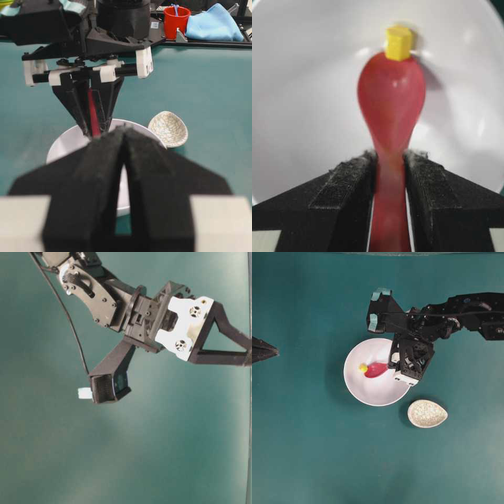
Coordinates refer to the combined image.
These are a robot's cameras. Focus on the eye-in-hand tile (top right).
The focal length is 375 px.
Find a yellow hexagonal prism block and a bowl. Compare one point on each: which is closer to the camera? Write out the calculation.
Yellow hexagonal prism block: at (398, 43), depth ≈ 19.4 cm
Bowl: at (284, 104), depth ≈ 21.7 cm
Compare the depths: 19.4 < 21.7
Closer to the camera: yellow hexagonal prism block
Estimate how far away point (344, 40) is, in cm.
21.6
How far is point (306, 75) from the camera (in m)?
0.220
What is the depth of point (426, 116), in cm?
22.2
